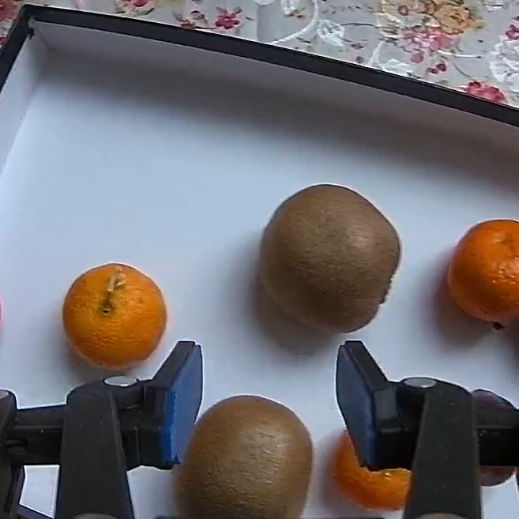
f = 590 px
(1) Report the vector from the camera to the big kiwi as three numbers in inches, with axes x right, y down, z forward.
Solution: 0.8, 0.6, 8.3
